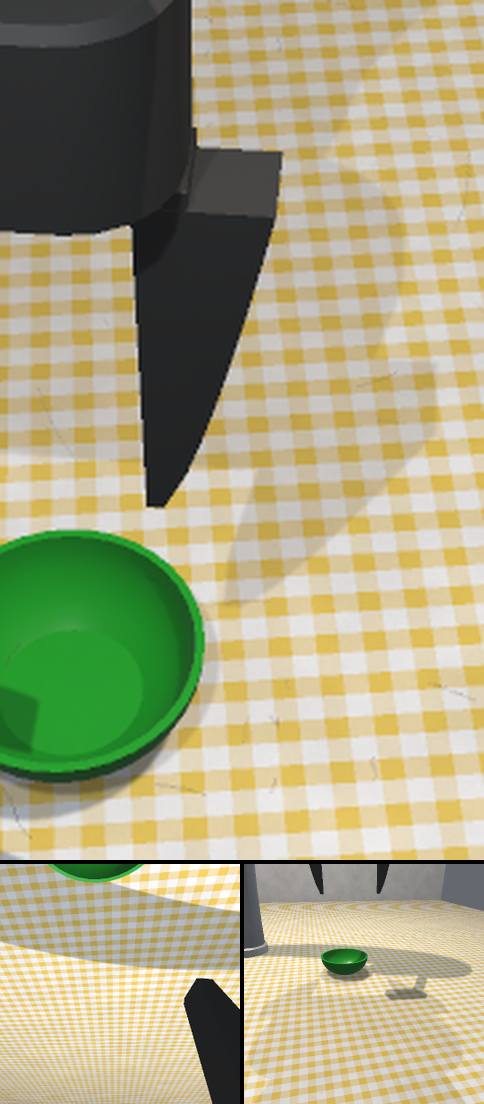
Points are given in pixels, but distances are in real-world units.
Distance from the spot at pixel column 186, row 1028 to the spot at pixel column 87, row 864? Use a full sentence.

The distance separating the spot at pixel column 87, row 864 and the spot at pixel column 186, row 1028 is roughly 36.2 centimetres.

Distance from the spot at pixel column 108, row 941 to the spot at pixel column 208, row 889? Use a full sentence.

The distance separating the spot at pixel column 208, row 889 and the spot at pixel column 108, row 941 is roughly 11.0 centimetres.

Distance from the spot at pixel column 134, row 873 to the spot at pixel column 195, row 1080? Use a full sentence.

The distance separating the spot at pixel column 195, row 1080 and the spot at pixel column 134, row 873 is roughly 62.2 centimetres.

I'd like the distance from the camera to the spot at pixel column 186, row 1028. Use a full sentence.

The spot at pixel column 186, row 1028 lies at roughly 49.2 centimetres from the camera.

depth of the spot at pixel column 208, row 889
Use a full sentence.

Looking through the camera, the spot at pixel column 208, row 889 is about 25.3 centimetres away.

